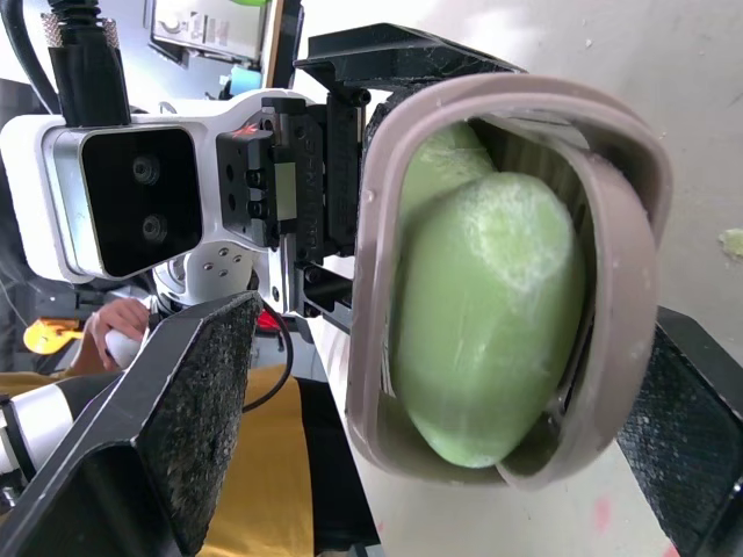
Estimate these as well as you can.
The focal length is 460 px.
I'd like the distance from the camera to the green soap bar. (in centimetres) 5.8 centimeters.
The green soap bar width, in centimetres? 2.4 centimeters.
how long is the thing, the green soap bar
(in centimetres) 4.2 centimeters.
